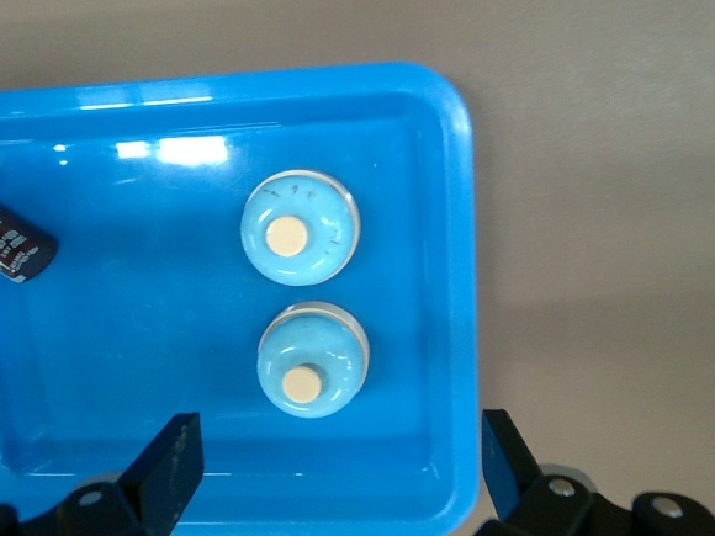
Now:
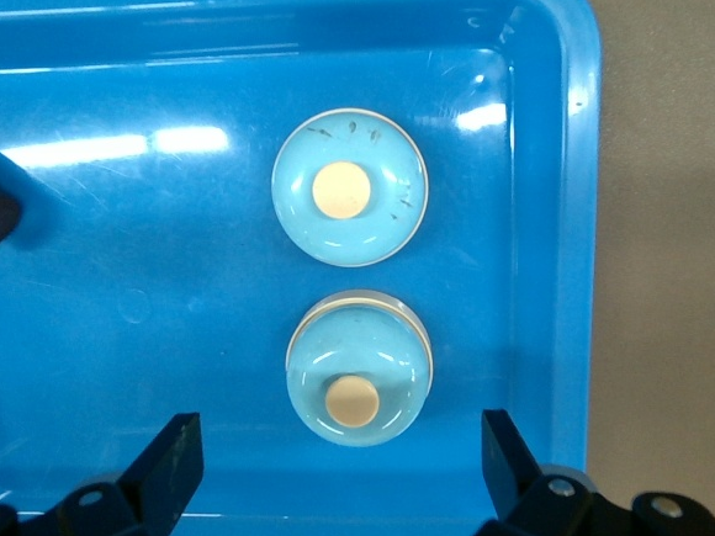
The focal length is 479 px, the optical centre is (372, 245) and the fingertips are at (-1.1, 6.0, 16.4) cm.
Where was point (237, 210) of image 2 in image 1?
[219, 244]
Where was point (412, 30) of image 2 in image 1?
[340, 111]
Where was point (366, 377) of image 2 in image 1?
[312, 367]
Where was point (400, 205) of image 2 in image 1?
[330, 244]
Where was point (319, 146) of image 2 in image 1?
[271, 203]
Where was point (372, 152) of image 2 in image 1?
[309, 207]
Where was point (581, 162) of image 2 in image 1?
[460, 206]
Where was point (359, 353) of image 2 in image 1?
[306, 350]
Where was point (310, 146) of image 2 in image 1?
[264, 203]
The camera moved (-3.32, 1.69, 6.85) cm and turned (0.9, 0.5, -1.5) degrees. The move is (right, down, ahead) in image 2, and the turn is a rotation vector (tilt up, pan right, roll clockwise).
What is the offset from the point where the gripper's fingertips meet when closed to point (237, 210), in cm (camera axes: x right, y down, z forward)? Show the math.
Match in image 1: (219, 244)
Lens distortion: small
With the camera's turn undone = (219, 244) rotated by (-0.9, -0.5, 1.5) degrees = (214, 247)
Disparity in y = 247 - 210 = 37 px
Pixels from centre = 247 - 245 = 2 px
Depth = (focal length * move down - pixels from centre * move ahead) / disparity = (479 * 1.69 - 2 * 6.85) / 37 = (809.51 - 13.7) / 37 = 795.81 / 37 = 21.5 cm
Right of the camera = (x - centre x) * depth / focal length = (237 - 372) * 21.5 / 479 = -6.1 cm
Down from the camera = (y - centre y) * depth / focal length = (210 - 245) * 21.5 / 479 = -1.6 cm
From the fingertips = (right, down, depth) - fingertips = (-6.1, -1.6, 21.5) - (-1.1, 6.0, 16.4) = (-5.0, -7.6, 5.1) cm
Would the fingertips close on that exact spot? no
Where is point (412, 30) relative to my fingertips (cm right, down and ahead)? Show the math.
Match in image 1: (340, 111)
Lens distortion: small
With the camera's turn undone = (340, 111) rotated by (-0.9, -0.5, 1.5) degrees = (339, 118)
Disparity in y = 118 - 30 = 88 px
Pixels from centre = 118 - 245 = -127 px
Depth = (focal length * move down - pixels from centre * move ahead) / disparity = (479 * 1.69 - (-127) * 6.85) / 88 = (809.51 - (-869.95)) / 88 = 1679.46 / 88 = 19.1 cm
Right of the camera = (x - centre x) * depth / focal length = (412 - 372) * 19.1 / 479 = 1.6 cm
Down from the camera = (y - centre y) * depth / focal length = (30 - 245) * 19.1 / 479 = -8.6 cm
From the fingertips = (right, down, depth) - fingertips = (1.6, -8.6, 19.1) - (-1.1, 6.0, 16.4) = (2.7, -14.6, 2.7) cm
Would the fingertips close on that exact spot? no
